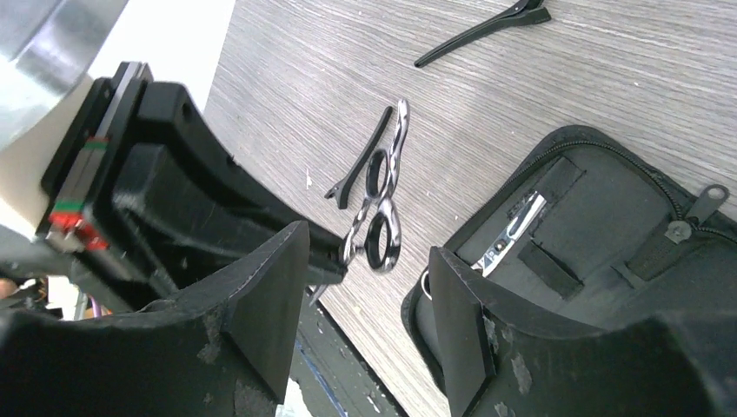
> Verify: point <167, 34> has smaller depth from the camera than point <700, 133>.
No.
> Is point <141, 307> located more distant from the camera compared to point <55, 23>?
Yes.
> Camera-to-point <667, 258> range? A rough figure will do. Tell me briefly.
204 mm, roughly.
> please estimate depth for point <194, 372>
A rough figure will do. Tell me briefly.
About 59 mm from the camera.
> Along the viewing direction, how far away is point <85, 254>? A rough figure will do. Tell me briefly.
Estimated at 120 mm.
> Point <700, 133> and point <167, 34>: distance? A rough figure will do. Tell me briefly.
roughly 688 mm
